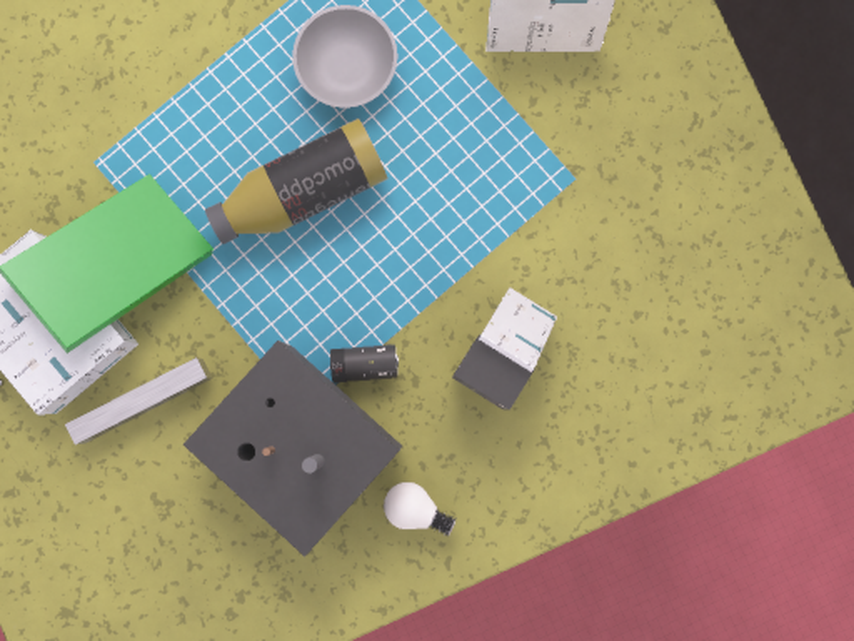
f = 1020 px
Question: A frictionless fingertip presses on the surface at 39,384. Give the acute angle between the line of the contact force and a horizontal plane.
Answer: 90 deg

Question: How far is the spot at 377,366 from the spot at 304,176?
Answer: 6.0 inches

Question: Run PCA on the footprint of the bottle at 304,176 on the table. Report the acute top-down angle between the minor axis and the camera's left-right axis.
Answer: 64 deg

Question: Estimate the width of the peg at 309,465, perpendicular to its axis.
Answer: 0.4 inches

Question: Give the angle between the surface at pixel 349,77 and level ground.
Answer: 0 deg

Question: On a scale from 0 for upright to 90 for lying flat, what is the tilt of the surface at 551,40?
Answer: 12 deg

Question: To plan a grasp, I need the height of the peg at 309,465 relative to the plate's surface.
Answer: 1.9 inches

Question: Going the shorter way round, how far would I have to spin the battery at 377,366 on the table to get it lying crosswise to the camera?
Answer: 4 deg

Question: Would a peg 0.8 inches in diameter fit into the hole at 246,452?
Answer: no

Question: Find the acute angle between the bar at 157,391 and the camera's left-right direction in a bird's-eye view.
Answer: 27 deg

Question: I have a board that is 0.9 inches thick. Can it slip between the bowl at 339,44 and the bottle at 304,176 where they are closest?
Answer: no

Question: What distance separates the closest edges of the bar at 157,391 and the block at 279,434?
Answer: 1.2 inches

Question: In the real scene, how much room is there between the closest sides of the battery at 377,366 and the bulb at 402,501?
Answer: 3.1 inches

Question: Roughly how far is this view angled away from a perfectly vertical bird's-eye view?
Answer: 5 deg

